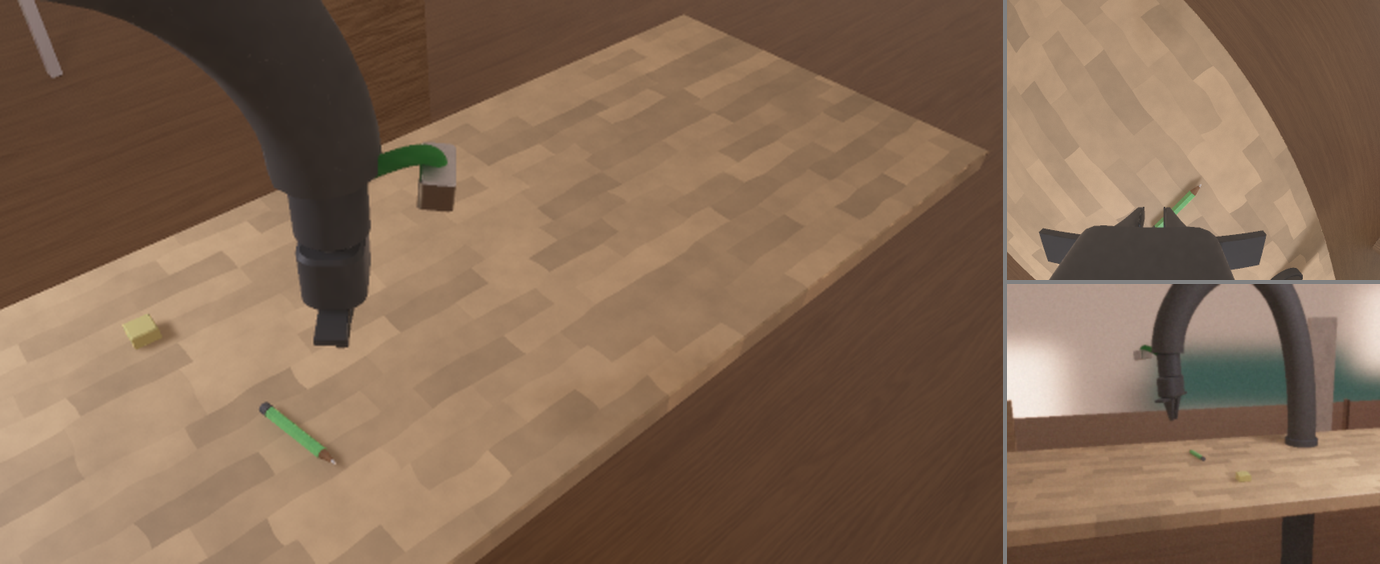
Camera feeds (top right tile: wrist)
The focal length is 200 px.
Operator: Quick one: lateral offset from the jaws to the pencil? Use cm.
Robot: Right 2.8 cm.
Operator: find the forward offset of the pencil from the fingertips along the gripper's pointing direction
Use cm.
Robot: Approx. 8.8 cm.
